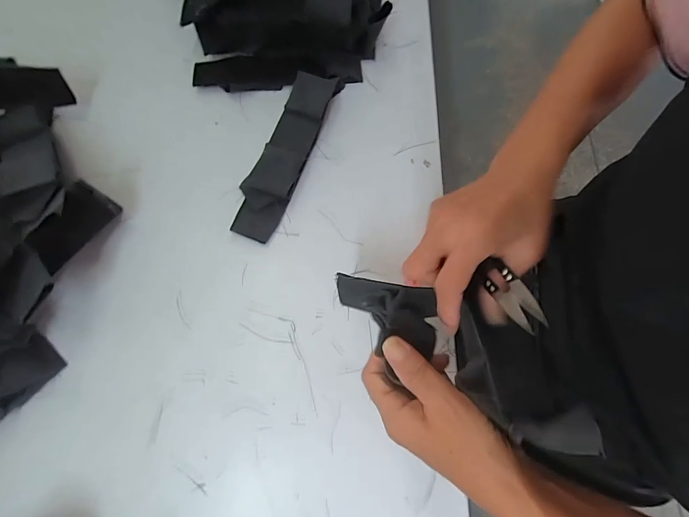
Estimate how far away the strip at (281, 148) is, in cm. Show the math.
Opposite edges: (319, 76), (245, 236)
Physical size ~ 19.1 cm
Apparent size = sqrt((319 - 245)**2 + (236 - 76)**2) = 176 px
Focal length ~ 360 px
Depth = focal length * physical size / apparent size = 360 * 19.1 / 176 = 39.1 cm
